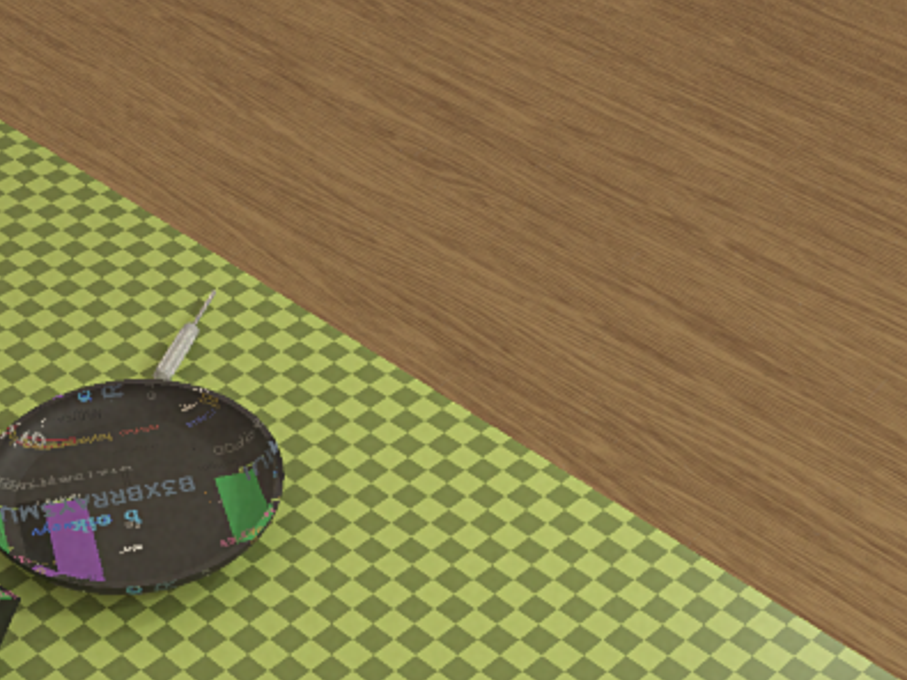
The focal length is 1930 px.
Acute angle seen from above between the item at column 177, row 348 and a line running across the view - 75°
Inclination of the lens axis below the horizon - 38°
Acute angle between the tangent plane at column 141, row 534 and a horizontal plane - 0°
